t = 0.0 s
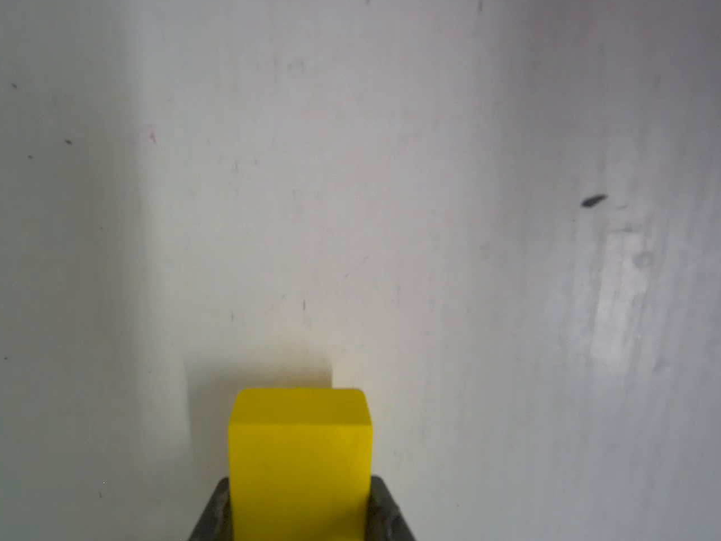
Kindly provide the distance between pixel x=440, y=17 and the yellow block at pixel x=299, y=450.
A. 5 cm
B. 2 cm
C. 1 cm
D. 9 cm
D.
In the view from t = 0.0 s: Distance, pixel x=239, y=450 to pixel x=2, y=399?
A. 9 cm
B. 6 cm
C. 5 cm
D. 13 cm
A.
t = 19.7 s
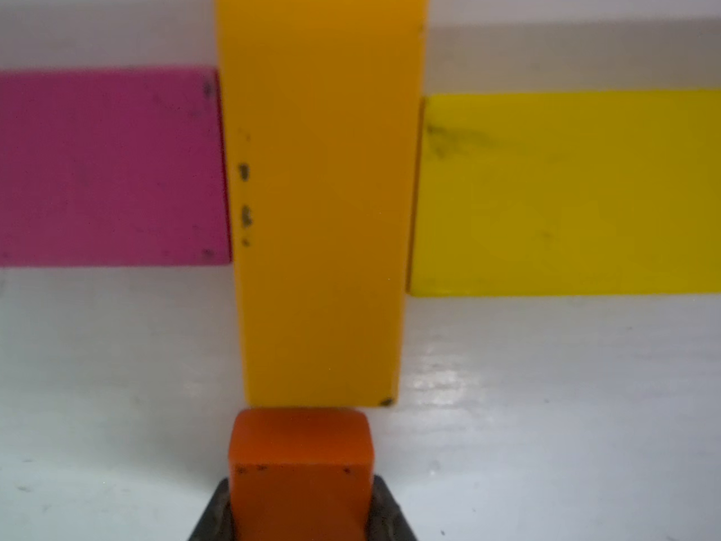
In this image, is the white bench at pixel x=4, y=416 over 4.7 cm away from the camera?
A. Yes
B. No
A.
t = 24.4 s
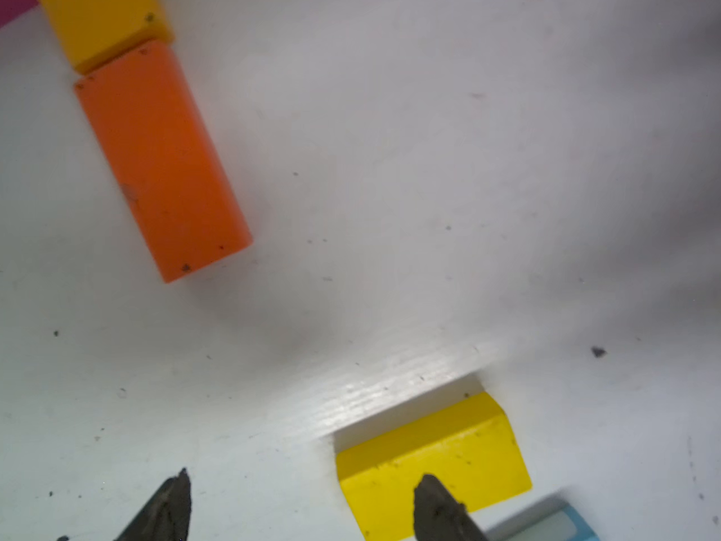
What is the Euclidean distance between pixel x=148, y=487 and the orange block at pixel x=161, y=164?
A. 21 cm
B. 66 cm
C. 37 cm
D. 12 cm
D.
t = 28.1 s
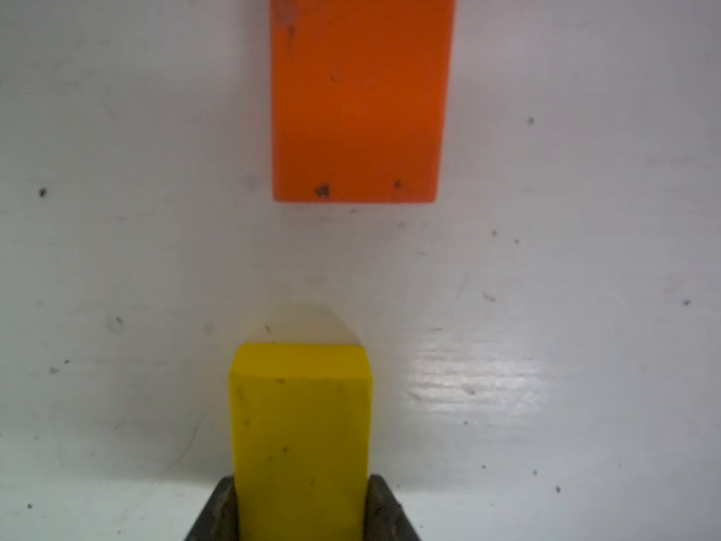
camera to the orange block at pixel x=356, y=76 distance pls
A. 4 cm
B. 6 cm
B.
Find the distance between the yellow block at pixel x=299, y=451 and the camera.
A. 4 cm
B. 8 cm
B.
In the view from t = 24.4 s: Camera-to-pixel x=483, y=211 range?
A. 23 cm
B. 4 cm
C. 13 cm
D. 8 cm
C.
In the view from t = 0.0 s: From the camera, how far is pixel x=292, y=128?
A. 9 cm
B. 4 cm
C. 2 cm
A.
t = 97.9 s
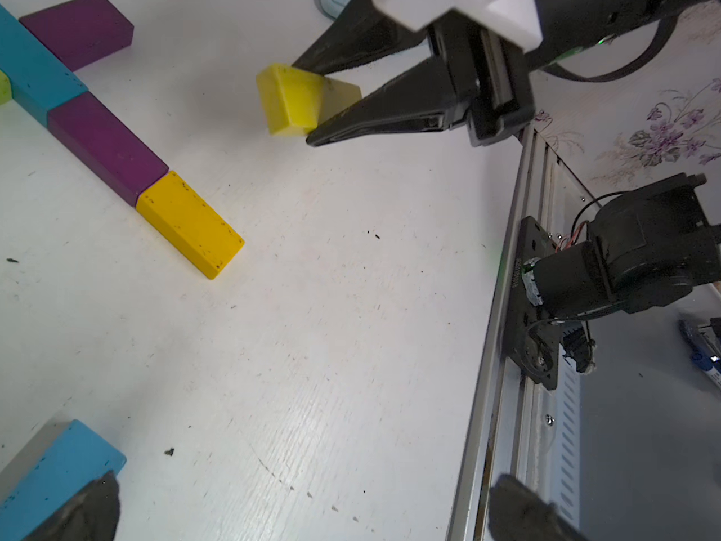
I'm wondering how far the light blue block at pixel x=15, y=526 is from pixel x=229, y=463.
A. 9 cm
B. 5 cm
A.
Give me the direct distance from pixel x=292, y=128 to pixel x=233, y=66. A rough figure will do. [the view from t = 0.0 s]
2 cm
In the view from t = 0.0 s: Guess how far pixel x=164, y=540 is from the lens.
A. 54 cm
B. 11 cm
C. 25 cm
B.
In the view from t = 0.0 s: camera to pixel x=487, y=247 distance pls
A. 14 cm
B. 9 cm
B.
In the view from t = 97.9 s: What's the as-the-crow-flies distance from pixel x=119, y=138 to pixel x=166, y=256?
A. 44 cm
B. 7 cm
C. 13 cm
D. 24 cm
B.
